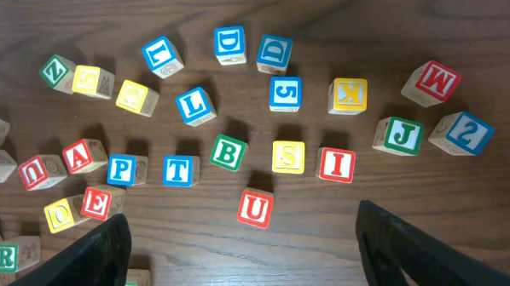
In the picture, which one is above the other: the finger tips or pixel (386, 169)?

Pixel (386, 169).

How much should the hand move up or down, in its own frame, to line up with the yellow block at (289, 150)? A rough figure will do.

6 cm down.

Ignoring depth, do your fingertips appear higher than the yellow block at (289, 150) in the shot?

No.

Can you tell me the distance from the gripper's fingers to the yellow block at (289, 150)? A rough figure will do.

Approximately 18 cm.

